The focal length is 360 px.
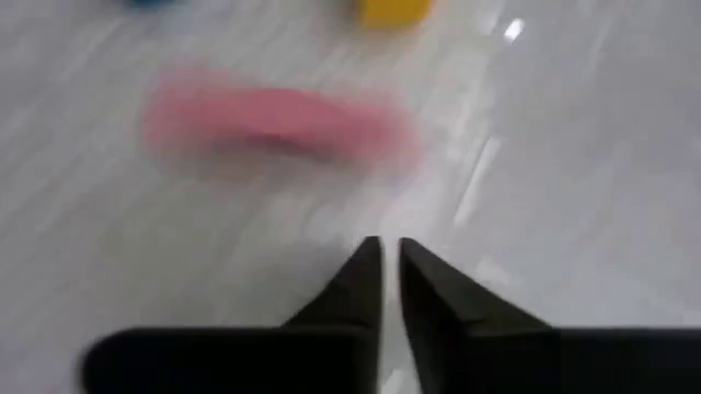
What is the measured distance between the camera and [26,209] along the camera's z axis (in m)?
0.119

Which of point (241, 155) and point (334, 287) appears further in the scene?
point (241, 155)

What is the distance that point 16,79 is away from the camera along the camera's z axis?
0.128 meters

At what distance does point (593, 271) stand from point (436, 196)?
7.5cm

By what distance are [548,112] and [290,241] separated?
131 millimetres

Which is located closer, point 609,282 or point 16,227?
point 16,227

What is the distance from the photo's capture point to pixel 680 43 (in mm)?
189

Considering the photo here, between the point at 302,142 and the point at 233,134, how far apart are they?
1.05 inches

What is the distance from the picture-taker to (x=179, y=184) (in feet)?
0.424

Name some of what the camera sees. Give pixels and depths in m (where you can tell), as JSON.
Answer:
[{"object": "blurred pinkish-red bar", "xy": [274, 115], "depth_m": 0.141}, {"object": "yellow block", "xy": [391, 11]}]

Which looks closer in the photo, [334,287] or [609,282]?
[334,287]

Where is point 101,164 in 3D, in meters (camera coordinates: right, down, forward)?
(-0.089, -0.012, 0.126)

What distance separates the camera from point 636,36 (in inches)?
7.30

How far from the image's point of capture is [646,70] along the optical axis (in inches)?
7.12

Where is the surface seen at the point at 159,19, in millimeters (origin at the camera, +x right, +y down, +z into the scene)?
(-77, -72, 142)

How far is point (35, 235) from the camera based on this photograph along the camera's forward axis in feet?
0.385

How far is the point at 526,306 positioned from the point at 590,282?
3.3 cm

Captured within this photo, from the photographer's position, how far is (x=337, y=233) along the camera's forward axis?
13.5 centimetres
